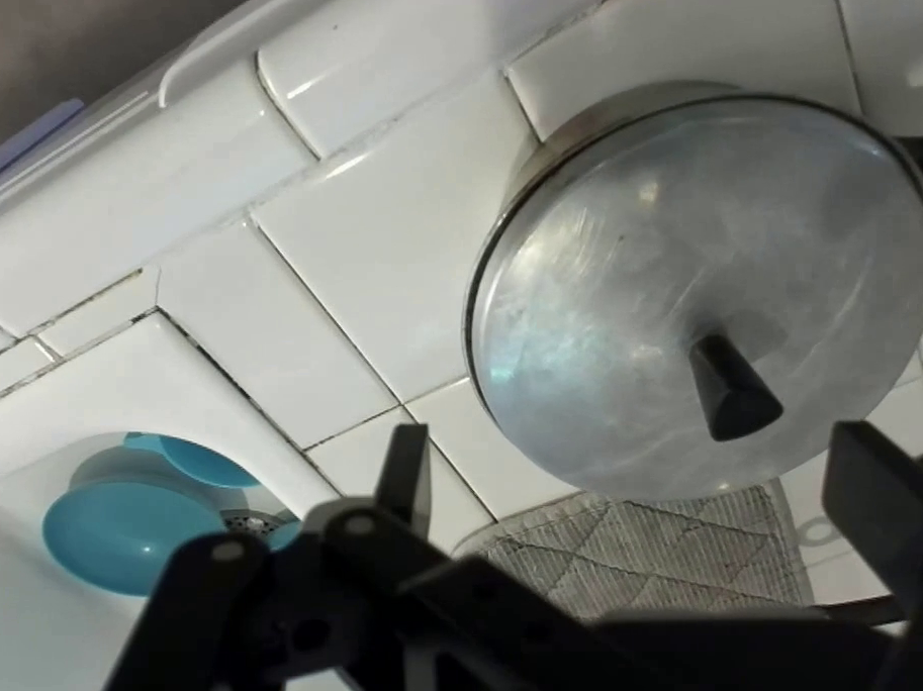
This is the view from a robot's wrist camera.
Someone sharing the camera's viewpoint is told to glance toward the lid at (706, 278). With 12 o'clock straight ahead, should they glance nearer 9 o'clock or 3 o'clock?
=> 3 o'clock
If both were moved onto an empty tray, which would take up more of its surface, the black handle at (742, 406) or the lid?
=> the lid
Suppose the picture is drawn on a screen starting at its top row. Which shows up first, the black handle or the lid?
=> the lid
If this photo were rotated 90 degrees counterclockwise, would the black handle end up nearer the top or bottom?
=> top
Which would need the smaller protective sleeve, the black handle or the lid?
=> the black handle
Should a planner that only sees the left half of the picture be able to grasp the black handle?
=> no
